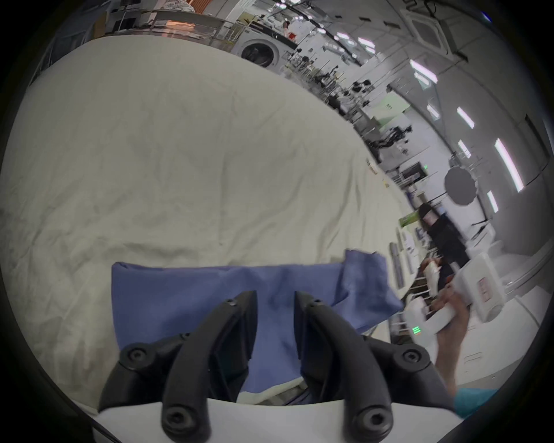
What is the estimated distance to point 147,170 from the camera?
5.67 inches

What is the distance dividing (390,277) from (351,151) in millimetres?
522

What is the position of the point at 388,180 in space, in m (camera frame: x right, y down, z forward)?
(1.306, -0.485, 1.608)

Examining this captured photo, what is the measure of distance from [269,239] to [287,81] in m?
0.878

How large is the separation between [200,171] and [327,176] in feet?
0.952

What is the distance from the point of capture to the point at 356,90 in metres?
3.207

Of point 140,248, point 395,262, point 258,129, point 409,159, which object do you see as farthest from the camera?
point 409,159

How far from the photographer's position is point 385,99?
3552 mm

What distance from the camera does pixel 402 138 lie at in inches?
116.68

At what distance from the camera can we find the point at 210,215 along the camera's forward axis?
0.580 ft

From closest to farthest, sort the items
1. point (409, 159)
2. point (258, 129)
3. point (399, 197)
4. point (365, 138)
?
point (258, 129) → point (399, 197) → point (409, 159) → point (365, 138)

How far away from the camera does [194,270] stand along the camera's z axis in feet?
0.451

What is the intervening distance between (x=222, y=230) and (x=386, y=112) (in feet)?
19.391

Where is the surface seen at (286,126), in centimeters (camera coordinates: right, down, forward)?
(2.3, -23.9, 36.3)

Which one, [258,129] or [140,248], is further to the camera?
[258,129]

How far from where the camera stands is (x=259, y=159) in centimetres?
25.6

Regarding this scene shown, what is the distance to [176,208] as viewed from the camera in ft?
0.508

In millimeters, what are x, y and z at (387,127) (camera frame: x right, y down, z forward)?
(3347, -2876, 3670)

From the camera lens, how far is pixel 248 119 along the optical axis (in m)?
0.286

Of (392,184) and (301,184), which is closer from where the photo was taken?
(301,184)

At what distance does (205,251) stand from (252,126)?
9.92 inches

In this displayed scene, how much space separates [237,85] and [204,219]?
0.404 meters
